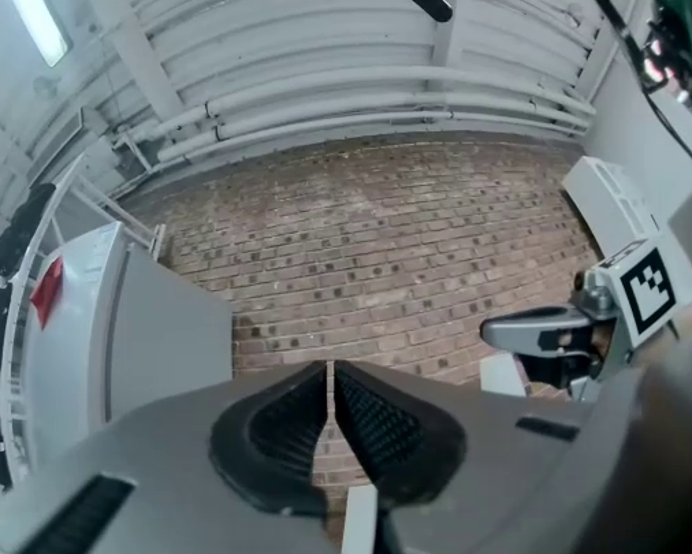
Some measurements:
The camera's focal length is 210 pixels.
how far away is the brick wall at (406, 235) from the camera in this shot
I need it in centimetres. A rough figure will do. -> 94cm.
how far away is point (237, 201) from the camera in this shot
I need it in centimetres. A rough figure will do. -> 106cm.
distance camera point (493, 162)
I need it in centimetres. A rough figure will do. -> 113cm.
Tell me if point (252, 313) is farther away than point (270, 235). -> No.
